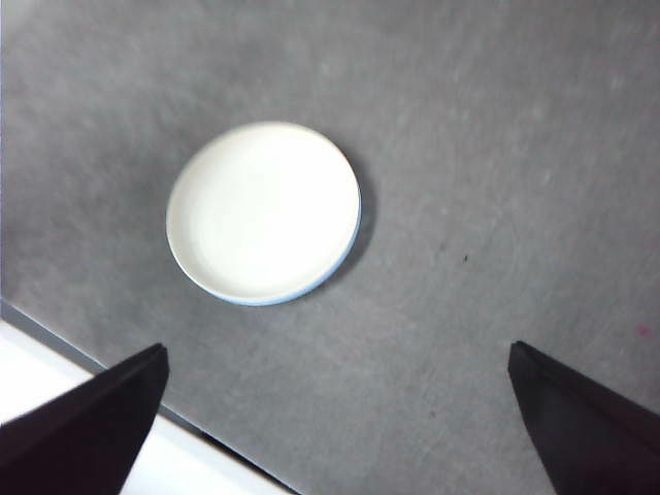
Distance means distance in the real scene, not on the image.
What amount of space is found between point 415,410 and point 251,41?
502 mm

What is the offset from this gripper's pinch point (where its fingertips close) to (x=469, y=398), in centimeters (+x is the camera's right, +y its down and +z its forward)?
(11.3, 10.2, 28.0)

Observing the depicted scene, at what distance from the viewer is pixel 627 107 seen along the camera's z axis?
48.7cm

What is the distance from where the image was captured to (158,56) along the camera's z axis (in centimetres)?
64.0

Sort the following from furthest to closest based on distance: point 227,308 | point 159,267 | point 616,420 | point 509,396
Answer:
point 159,267, point 227,308, point 509,396, point 616,420

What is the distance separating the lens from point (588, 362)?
1.306 ft

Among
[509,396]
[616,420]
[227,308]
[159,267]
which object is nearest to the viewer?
[616,420]

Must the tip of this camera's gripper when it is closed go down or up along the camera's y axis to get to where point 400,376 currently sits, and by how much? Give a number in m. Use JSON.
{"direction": "down", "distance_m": 0.089}

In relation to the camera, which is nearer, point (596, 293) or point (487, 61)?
point (596, 293)

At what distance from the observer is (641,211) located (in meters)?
0.441

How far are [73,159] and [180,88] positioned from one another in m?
0.163

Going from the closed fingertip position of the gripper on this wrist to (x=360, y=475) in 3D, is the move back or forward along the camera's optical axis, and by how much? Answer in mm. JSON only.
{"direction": "forward", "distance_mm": 271}

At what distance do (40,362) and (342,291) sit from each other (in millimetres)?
330

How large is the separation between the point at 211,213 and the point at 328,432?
0.260 metres

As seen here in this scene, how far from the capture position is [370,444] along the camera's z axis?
0.403 meters

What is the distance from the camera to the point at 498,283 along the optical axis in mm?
438

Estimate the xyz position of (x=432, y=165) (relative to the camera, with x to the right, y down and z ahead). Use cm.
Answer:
(10.1, -8.7, 50.0)

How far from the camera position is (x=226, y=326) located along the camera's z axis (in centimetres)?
47.0

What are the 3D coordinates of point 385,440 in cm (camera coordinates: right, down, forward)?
(4.0, 16.8, 40.2)

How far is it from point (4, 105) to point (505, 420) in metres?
0.750

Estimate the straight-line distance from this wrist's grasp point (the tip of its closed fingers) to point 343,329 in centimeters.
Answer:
32.6

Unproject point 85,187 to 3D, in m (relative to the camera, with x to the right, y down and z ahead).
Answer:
(-0.310, -0.072, 0.572)

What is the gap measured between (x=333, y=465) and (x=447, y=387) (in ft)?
0.390

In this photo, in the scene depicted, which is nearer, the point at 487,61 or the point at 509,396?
the point at 509,396

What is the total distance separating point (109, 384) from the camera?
0.321 ft

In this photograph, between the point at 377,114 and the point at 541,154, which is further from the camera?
the point at 377,114

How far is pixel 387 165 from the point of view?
1.676ft
